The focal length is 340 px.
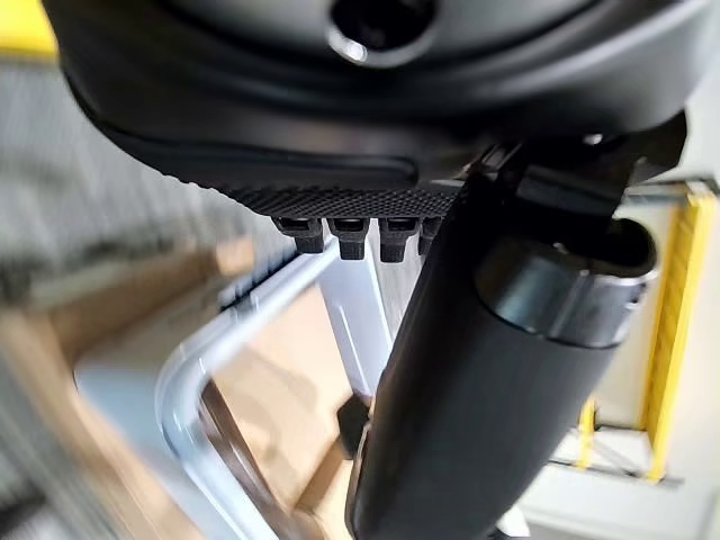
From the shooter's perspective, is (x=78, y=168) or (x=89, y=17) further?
(x=78, y=168)

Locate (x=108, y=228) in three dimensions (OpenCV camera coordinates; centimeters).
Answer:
(-49.6, -10.5, 63.2)

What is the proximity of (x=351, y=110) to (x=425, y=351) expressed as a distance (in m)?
0.042

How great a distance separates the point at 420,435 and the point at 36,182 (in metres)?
0.749

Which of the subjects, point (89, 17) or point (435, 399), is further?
point (435, 399)

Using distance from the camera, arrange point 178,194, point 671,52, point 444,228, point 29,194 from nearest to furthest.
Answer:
point 671,52
point 444,228
point 29,194
point 178,194

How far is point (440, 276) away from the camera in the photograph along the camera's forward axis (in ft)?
0.197

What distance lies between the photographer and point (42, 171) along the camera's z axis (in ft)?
1.782

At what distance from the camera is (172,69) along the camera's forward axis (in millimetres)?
42

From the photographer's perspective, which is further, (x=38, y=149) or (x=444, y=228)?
(x=38, y=149)

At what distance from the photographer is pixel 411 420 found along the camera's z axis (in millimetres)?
70

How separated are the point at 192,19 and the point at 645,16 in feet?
0.155

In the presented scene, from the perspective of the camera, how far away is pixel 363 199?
0.285 ft

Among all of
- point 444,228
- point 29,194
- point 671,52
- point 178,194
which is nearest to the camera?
point 671,52

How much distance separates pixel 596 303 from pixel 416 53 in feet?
0.135

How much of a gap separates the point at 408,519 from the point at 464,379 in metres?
0.048

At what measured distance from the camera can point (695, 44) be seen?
0.115ft

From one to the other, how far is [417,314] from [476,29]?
0.045m

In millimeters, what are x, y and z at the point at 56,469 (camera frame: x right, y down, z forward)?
(-528, 302, 556)

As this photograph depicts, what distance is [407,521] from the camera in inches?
3.36

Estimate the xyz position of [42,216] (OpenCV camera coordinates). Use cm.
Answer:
(-54.0, -11.2, 54.6)

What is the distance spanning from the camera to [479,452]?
0.224 feet

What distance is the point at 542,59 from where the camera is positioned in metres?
0.038
